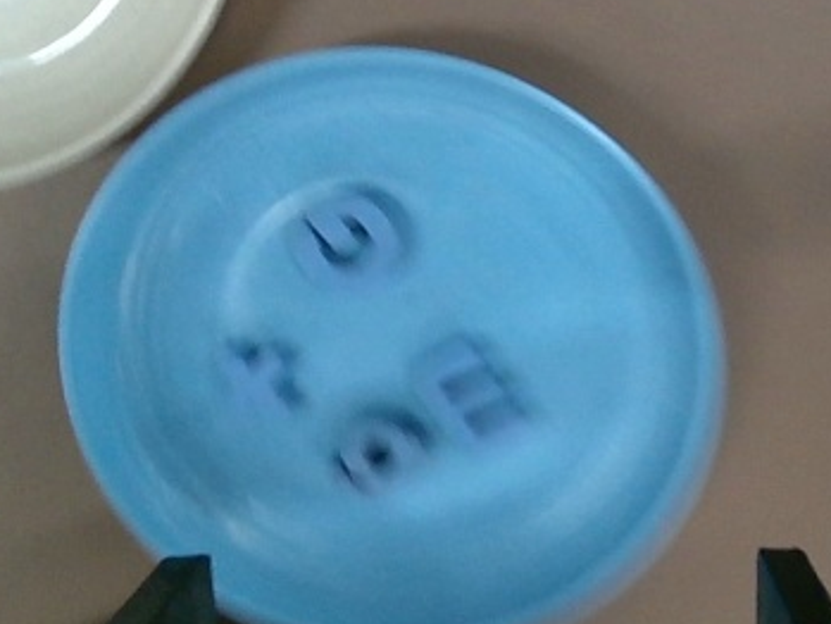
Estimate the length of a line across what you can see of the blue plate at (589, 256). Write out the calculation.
Real size: about 20.2 cm
Edge pixels: (60, 354), (722, 354)
Size in pixels = 722 - 60 = 662 px
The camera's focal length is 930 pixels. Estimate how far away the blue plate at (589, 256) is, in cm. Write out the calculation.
Distance from the camera = focal length * real size / size in pixels = 930 * 20.2 / 662 = 28.4 cm
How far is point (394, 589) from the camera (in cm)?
31.6
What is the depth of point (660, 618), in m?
0.34
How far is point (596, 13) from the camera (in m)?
0.28
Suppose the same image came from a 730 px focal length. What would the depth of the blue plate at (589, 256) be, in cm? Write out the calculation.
Distance from the camera = focal length * real size / size in pixels = 730 * 20.2 / 662 = 22.3 cm
